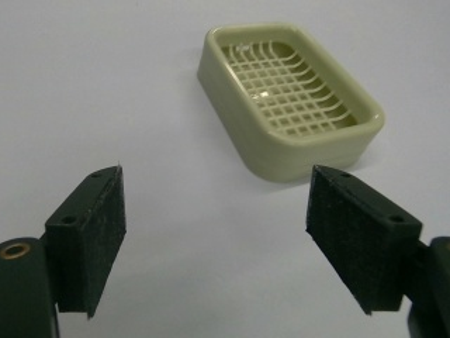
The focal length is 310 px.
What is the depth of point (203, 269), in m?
0.153
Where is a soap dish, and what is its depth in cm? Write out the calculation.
Location: (303, 119)
Edge pixels: (211, 30), (343, 167)
Size in pixels = √((343 − 211)² + (167 − 30)²) = 190 px
Physical size ≈ 13.2 cm
Depth = focal length × physical size / size in pixels = 310 × 13.2 / 190 = 21.5 cm
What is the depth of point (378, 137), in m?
0.217
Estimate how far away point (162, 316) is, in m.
0.138
